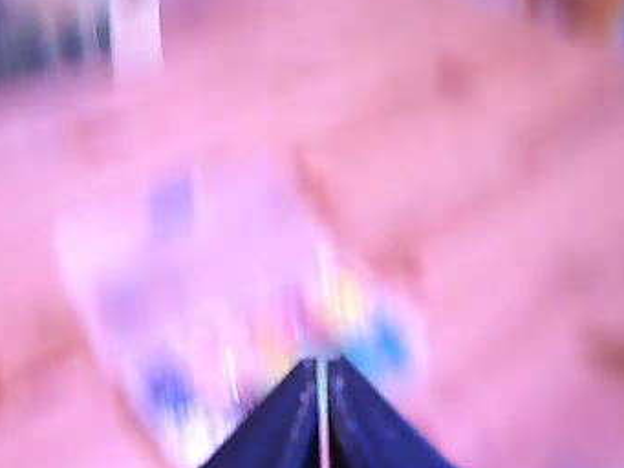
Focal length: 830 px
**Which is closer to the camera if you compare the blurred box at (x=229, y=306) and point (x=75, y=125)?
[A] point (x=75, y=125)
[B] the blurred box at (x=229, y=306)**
[B]

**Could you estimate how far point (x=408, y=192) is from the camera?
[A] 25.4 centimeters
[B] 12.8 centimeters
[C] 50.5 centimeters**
[C]

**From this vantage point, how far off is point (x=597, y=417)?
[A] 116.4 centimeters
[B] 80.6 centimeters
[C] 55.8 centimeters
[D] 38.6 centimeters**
[D]

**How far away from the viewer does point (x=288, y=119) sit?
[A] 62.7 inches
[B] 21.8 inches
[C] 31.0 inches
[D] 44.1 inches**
[B]

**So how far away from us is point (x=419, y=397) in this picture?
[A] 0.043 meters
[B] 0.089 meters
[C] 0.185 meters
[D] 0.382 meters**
[D]

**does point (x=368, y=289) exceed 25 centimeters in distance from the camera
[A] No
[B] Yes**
[B]

